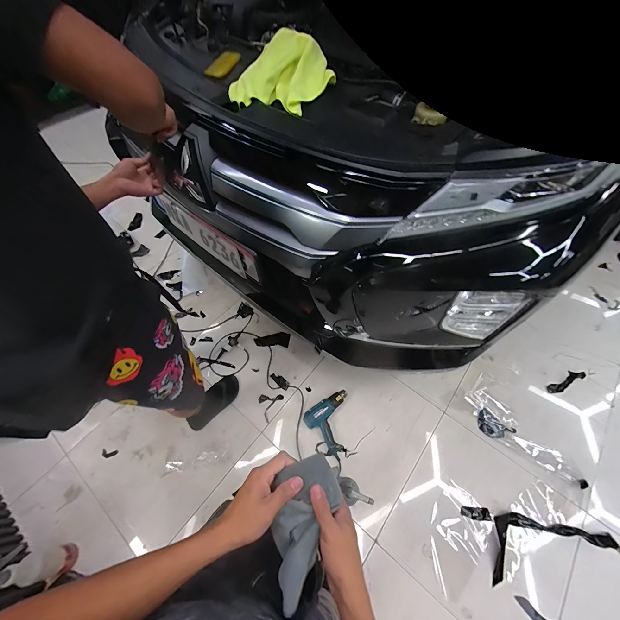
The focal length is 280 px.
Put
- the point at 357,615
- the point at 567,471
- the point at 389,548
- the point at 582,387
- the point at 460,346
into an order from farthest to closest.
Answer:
1. the point at 582,387
2. the point at 567,471
3. the point at 389,548
4. the point at 460,346
5. the point at 357,615

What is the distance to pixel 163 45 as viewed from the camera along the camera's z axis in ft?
2.738

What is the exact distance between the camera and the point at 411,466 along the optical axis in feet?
4.112

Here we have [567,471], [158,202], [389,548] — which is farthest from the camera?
[567,471]

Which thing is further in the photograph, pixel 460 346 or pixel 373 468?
pixel 373 468

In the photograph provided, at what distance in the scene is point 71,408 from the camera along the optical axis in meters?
0.479

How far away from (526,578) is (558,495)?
342 millimetres

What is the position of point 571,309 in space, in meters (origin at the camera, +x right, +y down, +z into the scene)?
(1.582, -0.001, 1.684)

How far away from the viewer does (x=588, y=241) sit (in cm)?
62.1

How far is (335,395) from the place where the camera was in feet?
4.403

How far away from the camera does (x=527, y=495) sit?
1.164m

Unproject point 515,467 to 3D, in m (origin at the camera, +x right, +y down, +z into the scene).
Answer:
(0.896, 0.687, 1.216)

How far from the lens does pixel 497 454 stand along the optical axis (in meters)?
1.248

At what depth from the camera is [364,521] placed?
3.708 ft

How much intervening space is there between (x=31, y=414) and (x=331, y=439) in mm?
1070

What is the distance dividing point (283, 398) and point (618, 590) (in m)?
1.640

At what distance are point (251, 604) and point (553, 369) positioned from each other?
5.799 ft

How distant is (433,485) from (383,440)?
261 millimetres

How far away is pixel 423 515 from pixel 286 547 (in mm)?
1067

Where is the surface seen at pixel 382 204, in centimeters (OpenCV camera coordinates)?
(24.3, -35.1, 92.6)

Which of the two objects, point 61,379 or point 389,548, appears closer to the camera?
point 61,379

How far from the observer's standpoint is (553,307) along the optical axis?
1735mm

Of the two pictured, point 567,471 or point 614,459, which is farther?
point 614,459
